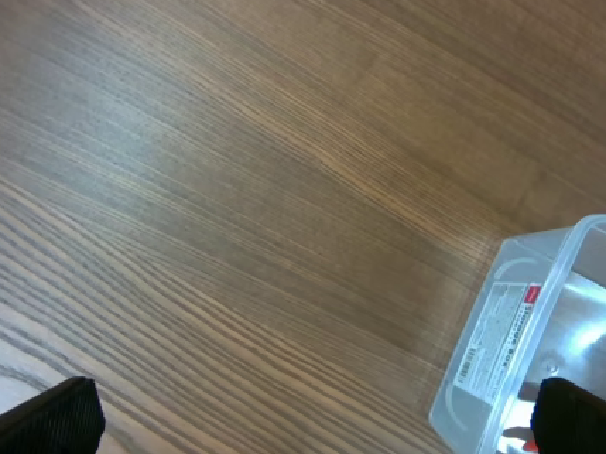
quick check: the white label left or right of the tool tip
Right

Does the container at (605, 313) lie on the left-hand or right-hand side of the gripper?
Right

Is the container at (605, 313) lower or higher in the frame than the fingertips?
Higher

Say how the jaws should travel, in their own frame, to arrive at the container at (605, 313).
Right: 23.7 centimeters, down: 15.1 centimeters, forward: 24.3 centimeters

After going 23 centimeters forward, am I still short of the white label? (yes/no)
No

